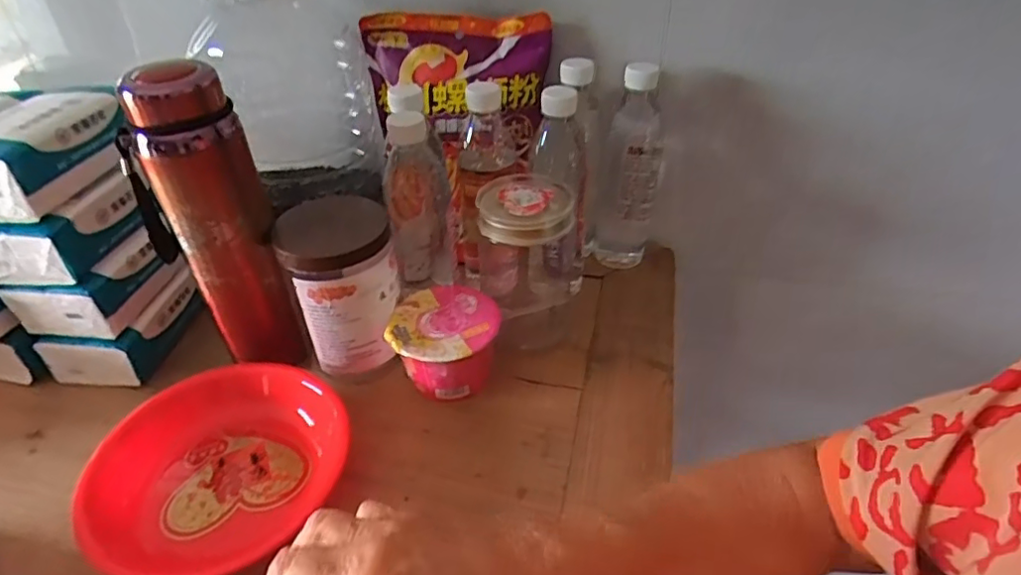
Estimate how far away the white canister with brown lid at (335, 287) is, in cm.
54.4
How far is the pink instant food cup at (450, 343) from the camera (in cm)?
54.9
